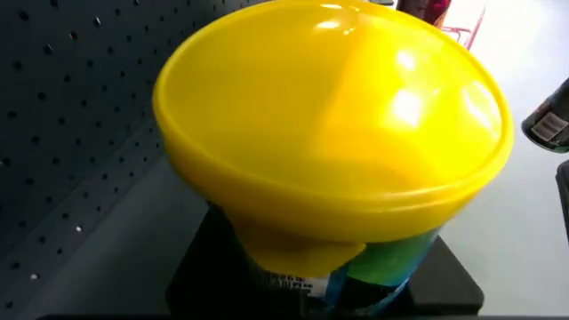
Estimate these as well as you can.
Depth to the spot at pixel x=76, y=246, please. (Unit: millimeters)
289
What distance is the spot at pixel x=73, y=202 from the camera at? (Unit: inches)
10.9
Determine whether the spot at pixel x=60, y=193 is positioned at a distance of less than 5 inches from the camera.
no
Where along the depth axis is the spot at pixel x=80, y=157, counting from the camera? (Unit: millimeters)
275
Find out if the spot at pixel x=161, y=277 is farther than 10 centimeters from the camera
yes
